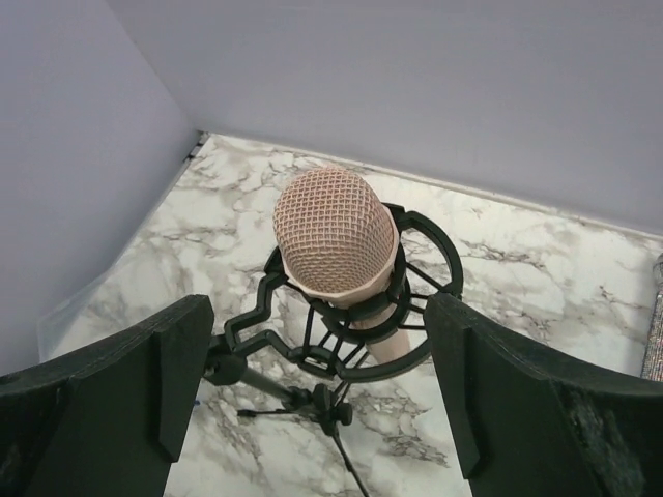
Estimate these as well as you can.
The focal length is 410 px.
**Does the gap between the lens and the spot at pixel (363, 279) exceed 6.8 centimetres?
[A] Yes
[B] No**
[A]

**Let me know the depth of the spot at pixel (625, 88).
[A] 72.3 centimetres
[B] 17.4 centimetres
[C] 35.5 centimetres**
[C]

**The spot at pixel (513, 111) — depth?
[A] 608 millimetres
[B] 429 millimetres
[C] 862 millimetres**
[B]

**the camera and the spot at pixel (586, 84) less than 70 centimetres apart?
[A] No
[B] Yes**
[B]

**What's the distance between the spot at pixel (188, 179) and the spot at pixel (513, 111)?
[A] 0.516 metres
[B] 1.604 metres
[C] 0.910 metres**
[A]

